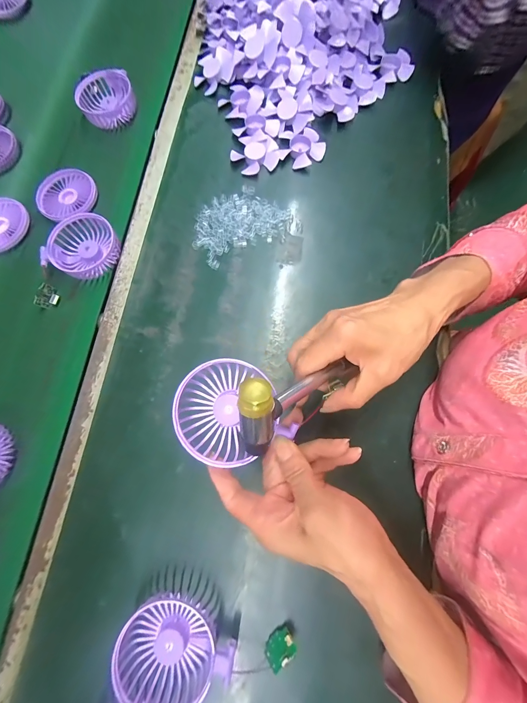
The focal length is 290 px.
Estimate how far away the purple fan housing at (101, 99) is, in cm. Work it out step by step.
Opposite edges: (74, 99), (136, 99)
Actual span ~ 10.1 cm
Apparent span = 136 - 74 = 62 px
Depth = focal length * actual span / apparent span = 290 * 10.1 / 62 = 47.2 cm
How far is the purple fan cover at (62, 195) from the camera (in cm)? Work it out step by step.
Opposite edges: (36, 205), (95, 184)
Actual span ~ 9.5 cm
Apparent span = sqrt((95 - 36)**2 + (205 - 184)**2) = 63 px
Depth = focal length * actual span / apparent span = 290 * 9.5 / 63 = 43.7 cm
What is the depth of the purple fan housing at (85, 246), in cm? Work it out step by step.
Opposite edges: (40, 249), (120, 249)
Actual span ~ 11.1 cm
Apparent span = 120 - 40 = 80 px
Depth = focal length * actual span / apparent span = 290 * 11.1 / 80 = 40.2 cm
